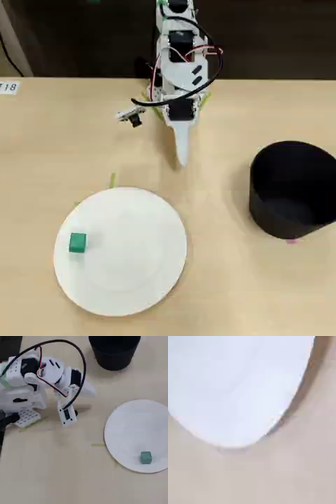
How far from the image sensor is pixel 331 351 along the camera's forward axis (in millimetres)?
132

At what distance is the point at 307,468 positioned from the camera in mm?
156

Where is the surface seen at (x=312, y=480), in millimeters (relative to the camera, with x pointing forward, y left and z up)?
(156, -31, -31)

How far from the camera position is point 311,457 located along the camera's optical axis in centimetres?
15.3

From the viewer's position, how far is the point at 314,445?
0.490 feet

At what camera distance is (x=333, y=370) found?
13.3 cm

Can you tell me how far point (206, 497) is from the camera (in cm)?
24.1

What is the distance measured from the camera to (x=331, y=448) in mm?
142

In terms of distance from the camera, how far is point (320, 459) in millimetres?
149

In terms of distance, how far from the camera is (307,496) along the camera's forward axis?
16.1cm

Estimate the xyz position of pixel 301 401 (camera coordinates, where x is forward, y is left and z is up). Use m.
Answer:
(0.148, -0.024, 0.008)

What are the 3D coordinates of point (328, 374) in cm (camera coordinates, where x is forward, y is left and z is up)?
(13.6, -3.2, 1.9)
